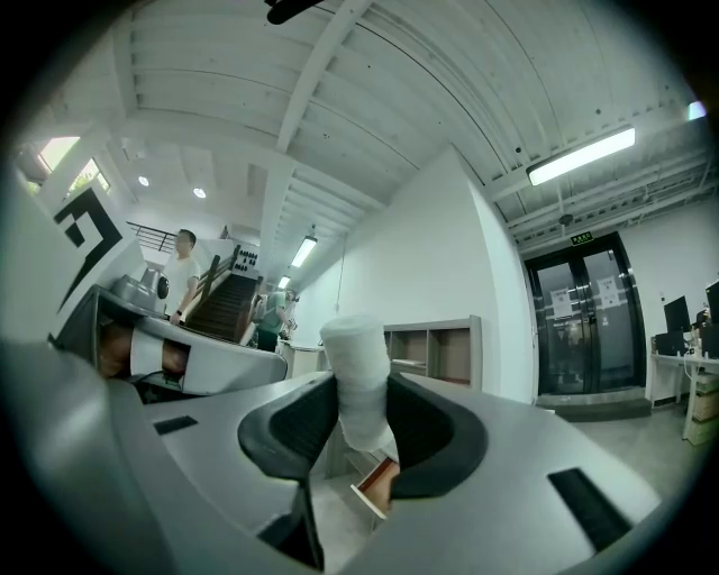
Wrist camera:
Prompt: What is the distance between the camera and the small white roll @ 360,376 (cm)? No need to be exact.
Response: 9cm

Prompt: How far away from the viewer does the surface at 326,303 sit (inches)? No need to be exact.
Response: 105in

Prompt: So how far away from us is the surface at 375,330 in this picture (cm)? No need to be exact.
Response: 10cm

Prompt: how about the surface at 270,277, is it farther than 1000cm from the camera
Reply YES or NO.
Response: NO

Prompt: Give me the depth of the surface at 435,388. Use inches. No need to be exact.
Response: 3in

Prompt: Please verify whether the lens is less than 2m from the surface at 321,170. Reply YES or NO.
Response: YES

